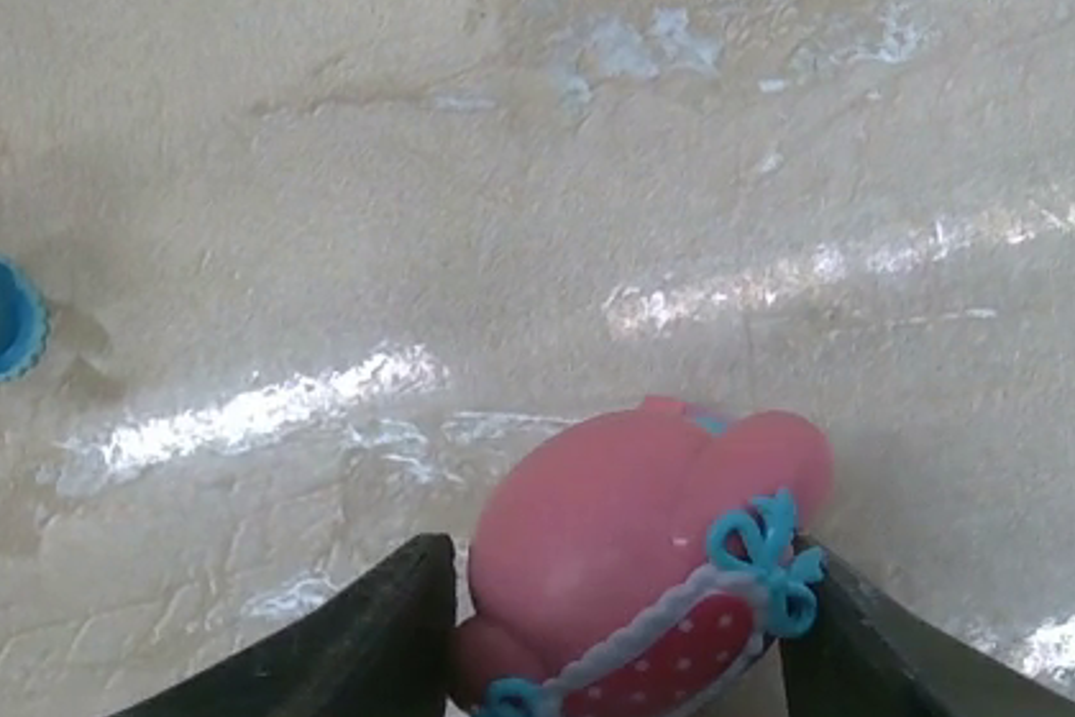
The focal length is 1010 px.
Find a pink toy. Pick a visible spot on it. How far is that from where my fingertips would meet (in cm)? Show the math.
Where the fingertips would meet: pixel (614, 559), depth: about 14.9 cm
Pink toy: pixel (641, 569), depth: about 11.7 cm
Ahead = object depth - fingertip depth = 11.7 - 14.9 = -3.2 cm
Right of the fingertips: about 0.3 cm
Down from the fingertips: about -0.3 cm
Distance = sqrt(ahead^2 + right^2 + down^2) = sqrt((-3.2)^2 + 0.3^2 + (-0.3)^2) = 3.2 cm
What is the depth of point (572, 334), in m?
0.171
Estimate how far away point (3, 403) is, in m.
0.186
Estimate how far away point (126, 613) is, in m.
0.183
